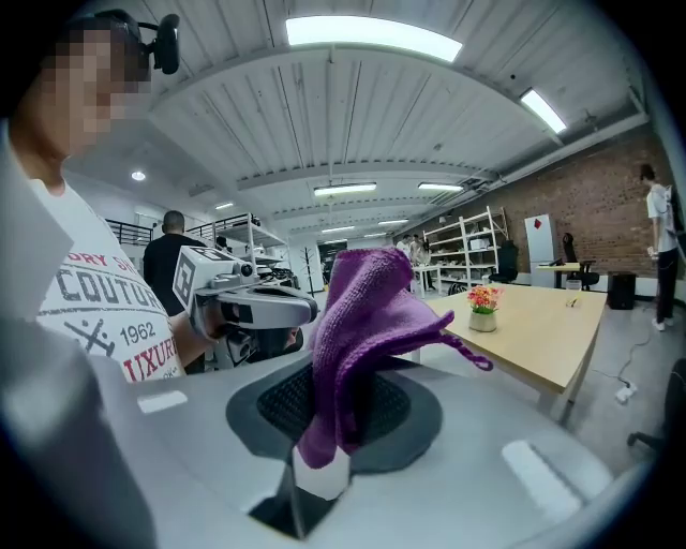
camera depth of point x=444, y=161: 2.67 m
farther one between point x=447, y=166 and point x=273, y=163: Point x=447, y=166
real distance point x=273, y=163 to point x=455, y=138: 3.12 m
